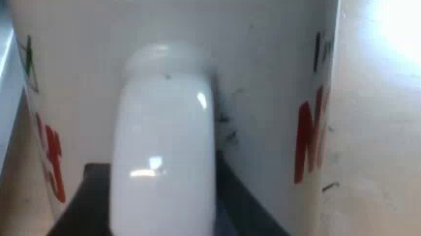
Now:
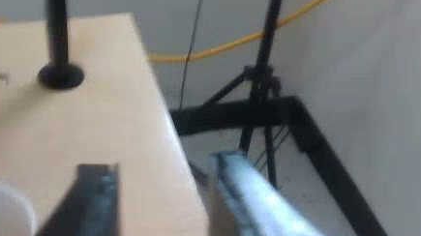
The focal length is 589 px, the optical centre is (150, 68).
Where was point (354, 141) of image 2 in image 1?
out of view
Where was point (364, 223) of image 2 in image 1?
out of view
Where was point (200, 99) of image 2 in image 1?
hidden
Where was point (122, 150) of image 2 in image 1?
out of view
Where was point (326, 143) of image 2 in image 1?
out of view
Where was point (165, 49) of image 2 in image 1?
out of view
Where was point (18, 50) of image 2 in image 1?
out of view
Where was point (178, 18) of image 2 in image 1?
out of view
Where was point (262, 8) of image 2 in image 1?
out of view
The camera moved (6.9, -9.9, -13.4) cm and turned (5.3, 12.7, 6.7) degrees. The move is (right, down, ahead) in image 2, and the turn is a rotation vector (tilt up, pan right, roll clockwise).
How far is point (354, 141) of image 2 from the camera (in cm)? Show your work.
In image 1: out of view, so can't triangulate
Depth by eye ≈ 138.6 cm
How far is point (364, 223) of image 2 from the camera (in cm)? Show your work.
In image 1: out of view, so can't triangulate
Depth by eye ≈ 137.4 cm
